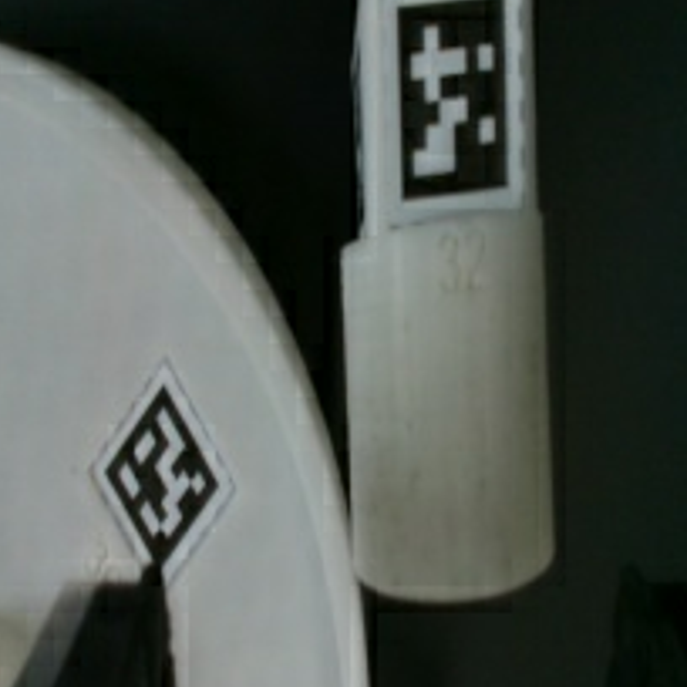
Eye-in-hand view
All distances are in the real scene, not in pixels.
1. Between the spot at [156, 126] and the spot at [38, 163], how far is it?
Estimated: 1.1 inches.
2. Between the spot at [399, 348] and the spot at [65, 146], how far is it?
Estimated: 3.3 inches.
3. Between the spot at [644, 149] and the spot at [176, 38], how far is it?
Estimated: 4.6 inches.
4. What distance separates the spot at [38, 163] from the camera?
Roughly 4.9 inches.
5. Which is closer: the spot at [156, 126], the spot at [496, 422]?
Should be the spot at [496, 422].
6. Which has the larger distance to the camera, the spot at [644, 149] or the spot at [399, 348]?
The farther one is the spot at [644, 149].
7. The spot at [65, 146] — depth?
The camera is 4.9 inches from the spot at [65, 146].
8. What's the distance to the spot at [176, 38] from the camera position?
Approximately 4.9 inches.
